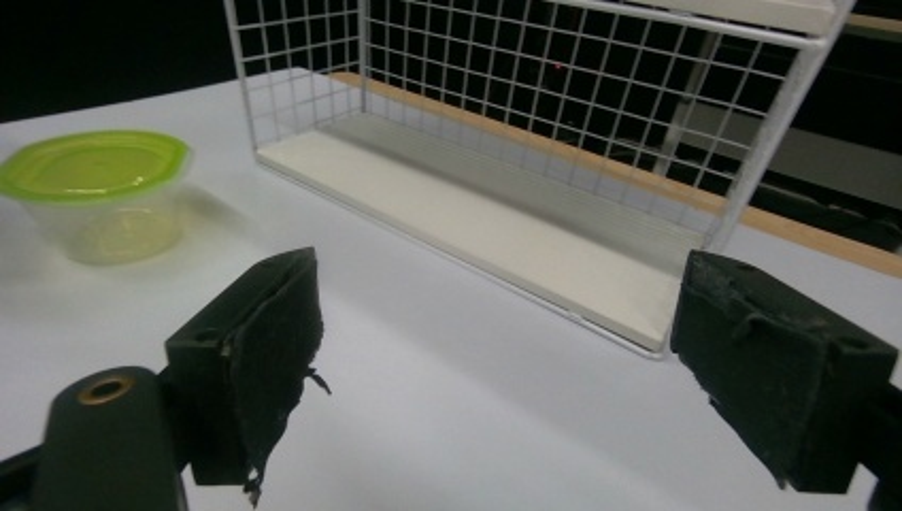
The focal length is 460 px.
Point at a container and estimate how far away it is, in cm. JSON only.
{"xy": [92, 182], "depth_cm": 28.6}
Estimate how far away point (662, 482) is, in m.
0.23
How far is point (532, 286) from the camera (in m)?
0.32
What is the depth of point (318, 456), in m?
0.22
